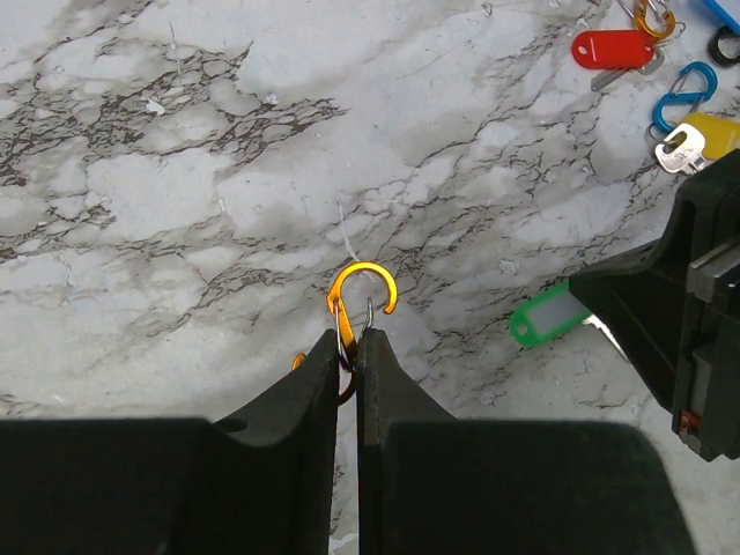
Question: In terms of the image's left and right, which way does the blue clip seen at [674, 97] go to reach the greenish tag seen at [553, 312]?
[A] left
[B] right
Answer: A

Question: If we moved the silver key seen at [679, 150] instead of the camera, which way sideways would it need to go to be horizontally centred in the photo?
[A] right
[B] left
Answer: B

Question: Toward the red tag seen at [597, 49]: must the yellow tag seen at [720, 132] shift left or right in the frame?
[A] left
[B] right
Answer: A

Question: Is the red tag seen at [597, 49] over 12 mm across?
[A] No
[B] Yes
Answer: B

